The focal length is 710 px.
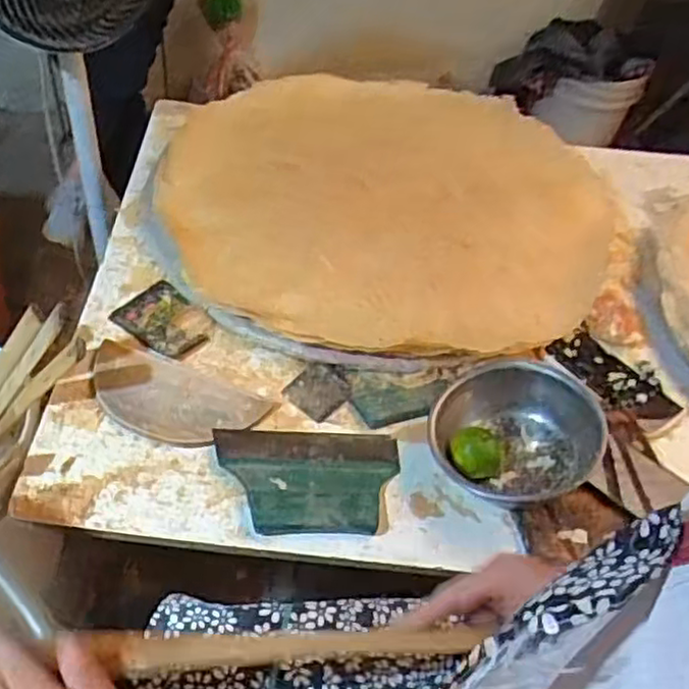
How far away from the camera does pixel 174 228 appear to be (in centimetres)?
92.1

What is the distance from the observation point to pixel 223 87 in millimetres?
2207

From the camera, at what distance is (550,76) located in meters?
2.08

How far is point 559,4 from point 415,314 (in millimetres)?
1850

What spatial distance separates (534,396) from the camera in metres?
0.79

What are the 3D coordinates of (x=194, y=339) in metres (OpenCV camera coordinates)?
(-0.179, -0.005, 0.834)

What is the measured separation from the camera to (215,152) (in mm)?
1033

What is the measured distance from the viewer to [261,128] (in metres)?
1.08

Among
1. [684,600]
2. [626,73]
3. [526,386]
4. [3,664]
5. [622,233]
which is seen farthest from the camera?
[626,73]

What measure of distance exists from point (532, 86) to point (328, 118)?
116.8 cm

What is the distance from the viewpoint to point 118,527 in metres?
0.66

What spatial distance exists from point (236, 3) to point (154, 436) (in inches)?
63.47

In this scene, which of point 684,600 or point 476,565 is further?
point 476,565

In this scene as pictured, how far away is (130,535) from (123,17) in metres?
0.68

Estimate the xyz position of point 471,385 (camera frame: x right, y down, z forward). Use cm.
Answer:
(13.7, 4.6, 79.2)

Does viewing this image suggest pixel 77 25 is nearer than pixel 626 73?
Yes

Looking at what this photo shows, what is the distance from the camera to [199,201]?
965 millimetres

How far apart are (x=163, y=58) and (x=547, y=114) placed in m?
1.10

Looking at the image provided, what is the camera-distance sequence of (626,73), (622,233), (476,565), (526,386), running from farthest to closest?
1. (626,73)
2. (622,233)
3. (526,386)
4. (476,565)

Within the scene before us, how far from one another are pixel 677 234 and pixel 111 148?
46.41 inches

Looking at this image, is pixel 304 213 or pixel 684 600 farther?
pixel 304 213

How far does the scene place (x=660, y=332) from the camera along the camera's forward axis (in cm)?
93.4

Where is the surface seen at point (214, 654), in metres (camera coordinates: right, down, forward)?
(-0.080, 0.192, 0.427)
